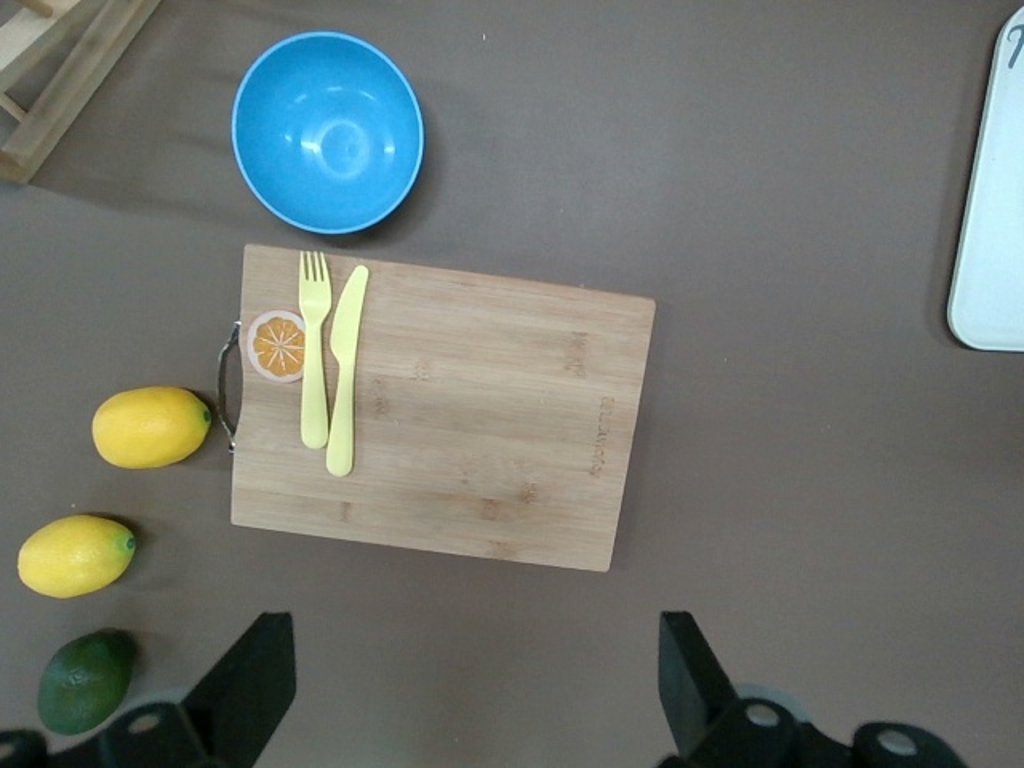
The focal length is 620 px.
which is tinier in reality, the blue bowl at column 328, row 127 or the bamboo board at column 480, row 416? blue bowl
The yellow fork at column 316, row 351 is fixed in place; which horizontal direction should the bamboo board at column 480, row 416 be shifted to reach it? left
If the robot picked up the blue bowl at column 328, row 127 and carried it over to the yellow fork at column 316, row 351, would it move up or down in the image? down
